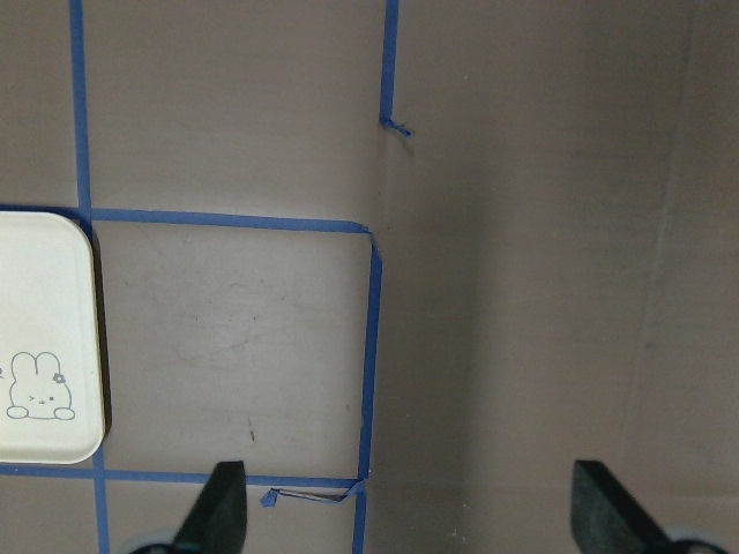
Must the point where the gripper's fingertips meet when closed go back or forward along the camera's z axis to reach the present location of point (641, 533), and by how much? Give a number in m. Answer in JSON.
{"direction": "back", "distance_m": 0.049}

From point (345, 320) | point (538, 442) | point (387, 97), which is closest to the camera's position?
point (387, 97)

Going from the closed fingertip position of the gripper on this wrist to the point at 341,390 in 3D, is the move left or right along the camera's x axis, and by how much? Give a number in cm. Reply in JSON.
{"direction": "left", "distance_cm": 4.0}

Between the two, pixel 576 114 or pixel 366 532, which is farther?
pixel 366 532

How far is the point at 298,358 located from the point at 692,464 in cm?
38.2

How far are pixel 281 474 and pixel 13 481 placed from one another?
24.5 centimetres

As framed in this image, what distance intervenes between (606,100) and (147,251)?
0.394 meters

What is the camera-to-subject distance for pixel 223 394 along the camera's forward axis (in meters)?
0.475

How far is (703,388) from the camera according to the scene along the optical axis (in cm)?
48.6

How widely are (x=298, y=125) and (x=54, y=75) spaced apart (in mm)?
191

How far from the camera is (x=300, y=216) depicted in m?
0.442

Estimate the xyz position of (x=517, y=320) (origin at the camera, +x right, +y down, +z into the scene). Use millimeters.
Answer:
(127, 36, 467)

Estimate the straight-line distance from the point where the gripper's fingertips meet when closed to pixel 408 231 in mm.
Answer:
304

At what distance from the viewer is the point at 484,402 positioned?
0.483m

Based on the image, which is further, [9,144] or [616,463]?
[616,463]

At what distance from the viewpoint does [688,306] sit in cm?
46.9

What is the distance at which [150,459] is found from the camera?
1.597 ft

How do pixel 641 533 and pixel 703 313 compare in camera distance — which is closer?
pixel 641 533

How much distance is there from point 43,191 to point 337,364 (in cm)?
28.0

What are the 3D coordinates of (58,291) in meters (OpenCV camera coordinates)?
(-0.264, 0.010, 0.449)

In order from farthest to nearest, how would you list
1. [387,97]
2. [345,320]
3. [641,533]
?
[345,320] > [387,97] > [641,533]

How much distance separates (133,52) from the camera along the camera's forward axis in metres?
0.412

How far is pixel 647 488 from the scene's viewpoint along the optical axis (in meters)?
0.507

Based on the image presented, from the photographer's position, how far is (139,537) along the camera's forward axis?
0.504 meters

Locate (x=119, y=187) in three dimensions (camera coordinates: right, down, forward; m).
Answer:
(-0.205, -0.074, 0.434)

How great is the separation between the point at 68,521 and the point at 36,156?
13.09 inches

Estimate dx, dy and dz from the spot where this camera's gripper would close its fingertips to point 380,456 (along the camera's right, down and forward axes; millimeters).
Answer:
(-5, 105, 332)
